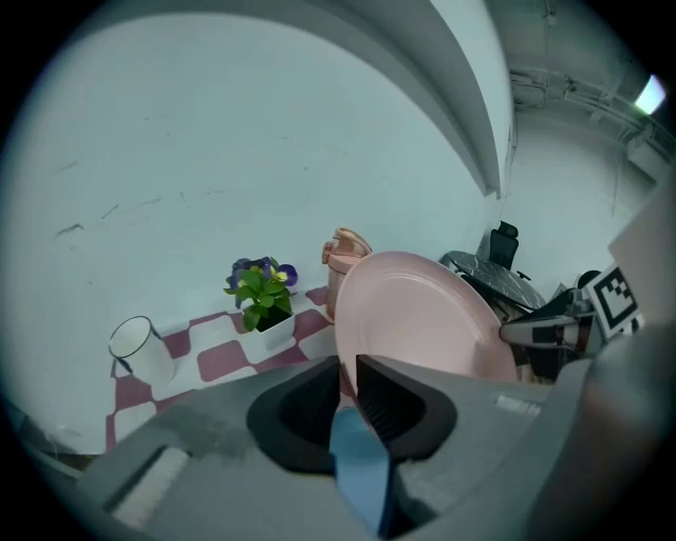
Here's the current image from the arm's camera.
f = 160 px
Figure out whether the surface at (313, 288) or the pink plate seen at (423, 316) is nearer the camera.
pink plate seen at (423, 316)
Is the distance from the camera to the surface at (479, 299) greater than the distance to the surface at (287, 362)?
no
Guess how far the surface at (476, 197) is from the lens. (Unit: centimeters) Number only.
110.9
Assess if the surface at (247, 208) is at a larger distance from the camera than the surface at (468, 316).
yes
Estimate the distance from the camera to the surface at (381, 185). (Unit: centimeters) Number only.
40.7
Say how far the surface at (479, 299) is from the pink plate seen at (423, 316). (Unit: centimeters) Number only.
11.1
